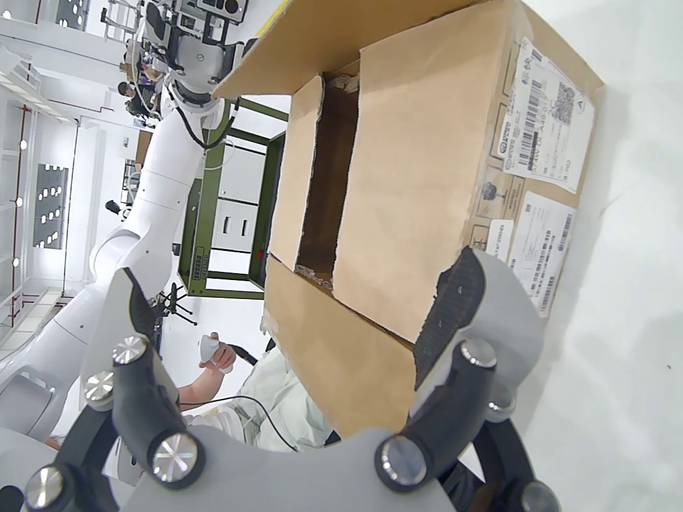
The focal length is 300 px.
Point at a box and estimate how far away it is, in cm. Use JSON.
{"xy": [442, 116], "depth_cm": 20.1}
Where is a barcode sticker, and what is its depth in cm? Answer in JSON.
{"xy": [546, 222], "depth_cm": 23.8}
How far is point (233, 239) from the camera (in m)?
2.064
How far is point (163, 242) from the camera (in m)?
0.512
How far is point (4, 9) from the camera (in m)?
4.310
